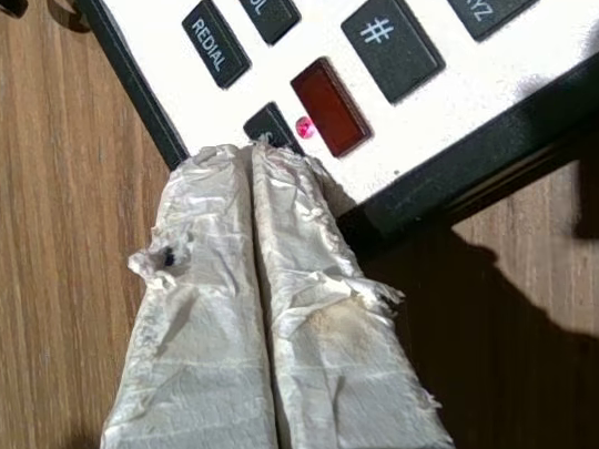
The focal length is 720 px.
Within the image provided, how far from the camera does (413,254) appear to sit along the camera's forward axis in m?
0.16

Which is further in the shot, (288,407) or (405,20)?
(405,20)

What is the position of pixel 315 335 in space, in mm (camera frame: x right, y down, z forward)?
(2, 13, 88)

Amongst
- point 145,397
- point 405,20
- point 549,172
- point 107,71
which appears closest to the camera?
point 145,397

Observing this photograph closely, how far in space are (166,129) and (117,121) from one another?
0.174ft

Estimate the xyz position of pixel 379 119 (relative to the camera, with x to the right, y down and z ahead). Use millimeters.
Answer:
(12, -16, 114)

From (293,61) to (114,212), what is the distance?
0.297 ft

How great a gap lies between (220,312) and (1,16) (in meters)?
0.15

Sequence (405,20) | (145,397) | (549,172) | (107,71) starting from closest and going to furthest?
(145,397)
(405,20)
(549,172)
(107,71)

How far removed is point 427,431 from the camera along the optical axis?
0.262ft

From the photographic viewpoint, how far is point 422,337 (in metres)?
0.16

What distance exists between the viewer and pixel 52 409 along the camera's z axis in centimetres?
21.3

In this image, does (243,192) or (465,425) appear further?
(465,425)

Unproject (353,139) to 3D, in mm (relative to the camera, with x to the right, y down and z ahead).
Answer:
(8, -14, 117)

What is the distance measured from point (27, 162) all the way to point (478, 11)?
0.15 meters

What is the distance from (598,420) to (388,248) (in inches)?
2.28

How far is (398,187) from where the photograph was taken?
4.55 inches

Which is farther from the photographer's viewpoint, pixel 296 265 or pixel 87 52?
pixel 87 52

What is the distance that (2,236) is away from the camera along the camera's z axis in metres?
0.21

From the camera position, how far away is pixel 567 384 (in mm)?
146

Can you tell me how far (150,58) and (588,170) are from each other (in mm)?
82

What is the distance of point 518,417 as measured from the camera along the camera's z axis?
0.15 metres

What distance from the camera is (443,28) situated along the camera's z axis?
10.6 cm
